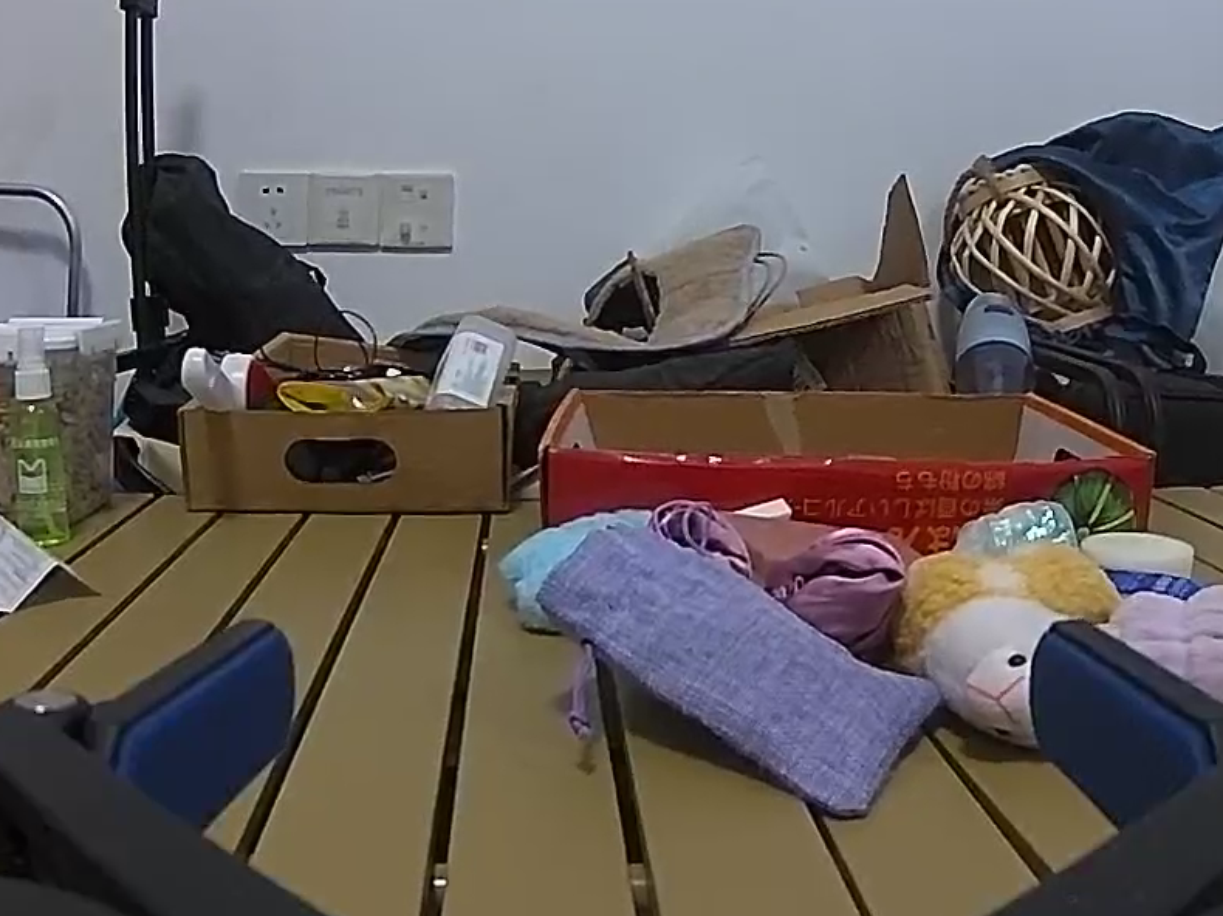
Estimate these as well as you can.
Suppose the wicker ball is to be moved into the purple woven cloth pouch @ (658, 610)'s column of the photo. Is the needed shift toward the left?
Yes

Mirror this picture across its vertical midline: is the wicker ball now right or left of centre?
Left

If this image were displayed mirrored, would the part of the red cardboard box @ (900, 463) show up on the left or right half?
Left

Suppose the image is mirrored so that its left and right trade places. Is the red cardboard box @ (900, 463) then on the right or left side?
Left

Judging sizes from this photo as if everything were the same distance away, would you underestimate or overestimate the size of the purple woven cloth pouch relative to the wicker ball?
Overestimate

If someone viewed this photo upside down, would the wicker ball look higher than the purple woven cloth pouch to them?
No

